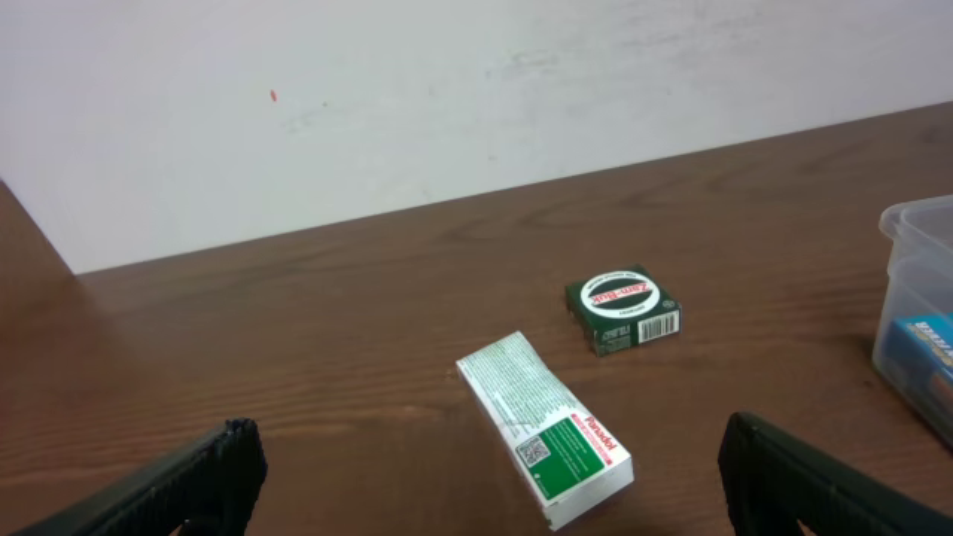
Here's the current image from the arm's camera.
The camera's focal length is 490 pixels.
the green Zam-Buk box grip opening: 64 mm
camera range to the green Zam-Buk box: 335 mm
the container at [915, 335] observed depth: 243 mm
